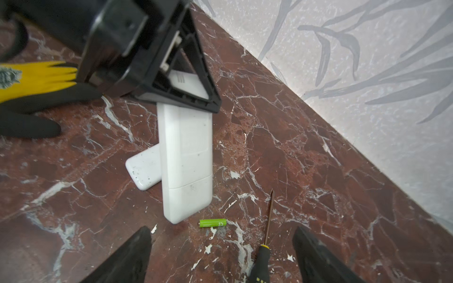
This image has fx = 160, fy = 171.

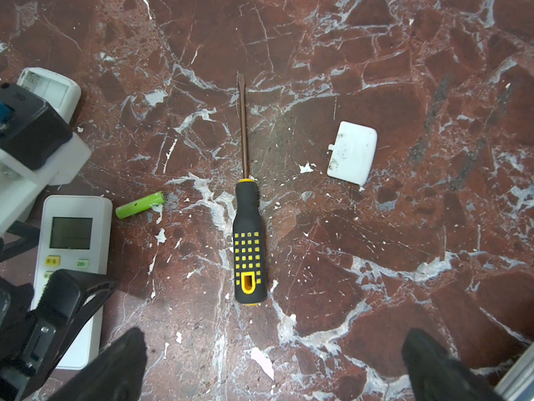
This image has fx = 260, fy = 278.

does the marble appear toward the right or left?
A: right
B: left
A
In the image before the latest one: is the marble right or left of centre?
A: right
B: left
B
